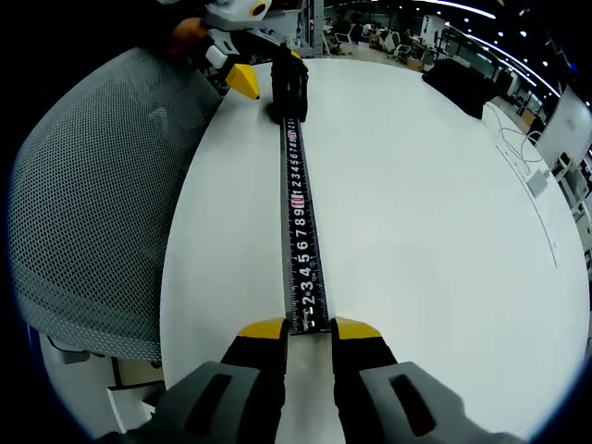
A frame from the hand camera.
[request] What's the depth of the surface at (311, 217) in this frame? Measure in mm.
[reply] 153 mm
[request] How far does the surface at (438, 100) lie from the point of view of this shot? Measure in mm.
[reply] 323 mm
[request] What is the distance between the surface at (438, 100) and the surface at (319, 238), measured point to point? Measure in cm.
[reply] 48.9 cm
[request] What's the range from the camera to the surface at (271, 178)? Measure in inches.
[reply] 7.6 in
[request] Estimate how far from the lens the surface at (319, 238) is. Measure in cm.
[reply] 15.9 cm
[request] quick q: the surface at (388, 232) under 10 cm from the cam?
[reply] No
